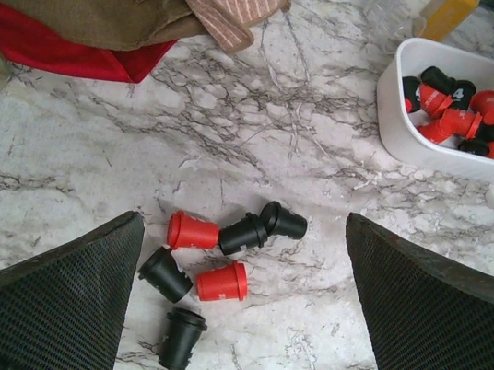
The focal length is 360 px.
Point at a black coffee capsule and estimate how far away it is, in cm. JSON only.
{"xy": [161, 271], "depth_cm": 30.1}
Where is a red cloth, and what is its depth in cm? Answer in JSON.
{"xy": [24, 40], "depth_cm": 35.3}
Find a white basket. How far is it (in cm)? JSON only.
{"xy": [417, 54], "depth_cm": 47.1}
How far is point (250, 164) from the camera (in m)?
0.40
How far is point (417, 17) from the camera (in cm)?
55.8
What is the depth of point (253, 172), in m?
0.39
